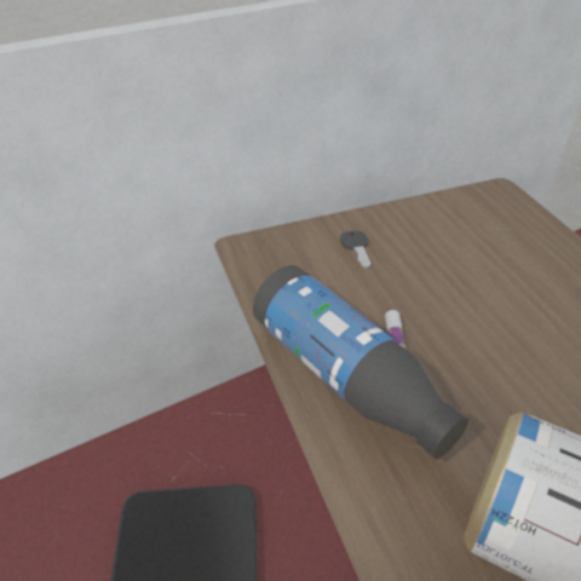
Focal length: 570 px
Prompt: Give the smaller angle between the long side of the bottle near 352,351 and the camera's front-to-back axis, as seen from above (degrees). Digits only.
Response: 39

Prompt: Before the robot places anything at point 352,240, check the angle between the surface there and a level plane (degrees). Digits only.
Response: 1

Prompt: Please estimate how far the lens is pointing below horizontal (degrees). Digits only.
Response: 42

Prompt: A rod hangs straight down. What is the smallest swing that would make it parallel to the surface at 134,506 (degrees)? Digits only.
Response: 90

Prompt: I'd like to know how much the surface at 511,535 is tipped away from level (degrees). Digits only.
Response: 66

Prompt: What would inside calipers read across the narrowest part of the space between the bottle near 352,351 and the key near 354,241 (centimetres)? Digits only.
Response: 6.7

